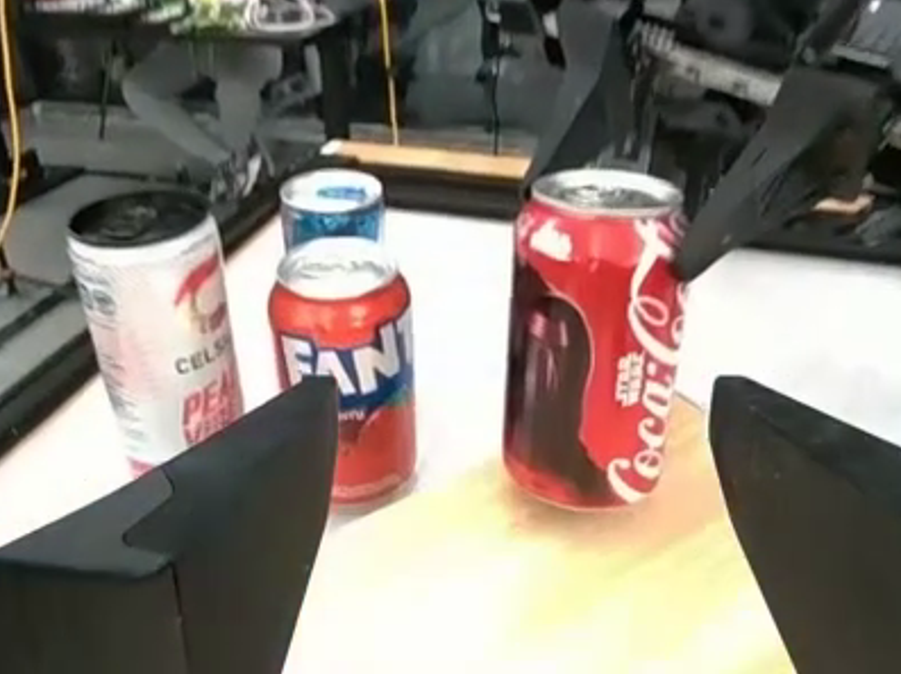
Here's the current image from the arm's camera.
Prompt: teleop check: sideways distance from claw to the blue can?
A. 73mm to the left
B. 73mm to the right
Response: A

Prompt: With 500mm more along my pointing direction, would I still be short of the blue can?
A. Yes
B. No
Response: B

